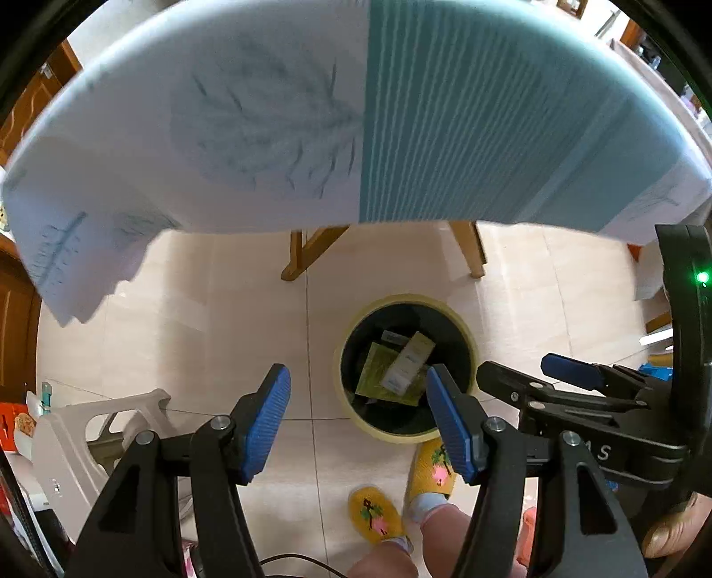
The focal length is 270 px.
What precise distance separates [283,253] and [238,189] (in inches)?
24.08

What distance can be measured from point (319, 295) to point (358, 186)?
55.7 centimetres

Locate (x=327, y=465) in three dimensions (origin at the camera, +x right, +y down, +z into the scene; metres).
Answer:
(-0.065, 0.392, 0.564)

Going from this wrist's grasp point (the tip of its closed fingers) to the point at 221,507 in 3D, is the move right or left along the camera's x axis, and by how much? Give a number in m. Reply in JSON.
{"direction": "left", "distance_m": 0.031}

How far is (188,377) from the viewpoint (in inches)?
24.36

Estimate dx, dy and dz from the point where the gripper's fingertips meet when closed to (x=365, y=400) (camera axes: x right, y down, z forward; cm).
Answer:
(2.2, 17.3, 41.2)

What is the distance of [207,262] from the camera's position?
70.6 centimetres

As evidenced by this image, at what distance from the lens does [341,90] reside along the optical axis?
0.075 metres

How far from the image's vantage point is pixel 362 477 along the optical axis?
55.4cm

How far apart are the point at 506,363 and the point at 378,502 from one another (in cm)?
47.1

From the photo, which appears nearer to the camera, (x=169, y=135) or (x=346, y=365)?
(x=169, y=135)

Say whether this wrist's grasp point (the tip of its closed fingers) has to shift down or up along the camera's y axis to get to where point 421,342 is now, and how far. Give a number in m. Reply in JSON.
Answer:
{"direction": "down", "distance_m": 0.042}

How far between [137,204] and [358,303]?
57.6 cm

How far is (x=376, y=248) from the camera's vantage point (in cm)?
71.0

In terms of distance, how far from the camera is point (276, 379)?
10.3 centimetres

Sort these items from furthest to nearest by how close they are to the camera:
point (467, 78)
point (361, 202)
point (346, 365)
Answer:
point (346, 365) > point (361, 202) > point (467, 78)

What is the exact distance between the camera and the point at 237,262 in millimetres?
705

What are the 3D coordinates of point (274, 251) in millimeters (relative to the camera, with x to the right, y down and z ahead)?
(-217, -134, 712)

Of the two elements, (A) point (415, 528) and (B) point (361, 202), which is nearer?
(B) point (361, 202)

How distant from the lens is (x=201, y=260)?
2.320 ft

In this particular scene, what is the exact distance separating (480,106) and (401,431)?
1.466 feet

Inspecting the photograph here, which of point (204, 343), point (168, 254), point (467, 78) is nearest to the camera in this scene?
point (467, 78)

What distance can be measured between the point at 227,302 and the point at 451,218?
0.654 m

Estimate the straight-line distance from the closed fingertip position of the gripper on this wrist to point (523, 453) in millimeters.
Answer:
87

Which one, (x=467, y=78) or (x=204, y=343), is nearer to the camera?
(x=467, y=78)

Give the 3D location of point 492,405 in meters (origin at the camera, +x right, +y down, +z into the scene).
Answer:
(0.346, 0.262, 0.589)

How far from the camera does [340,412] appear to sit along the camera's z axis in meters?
0.600
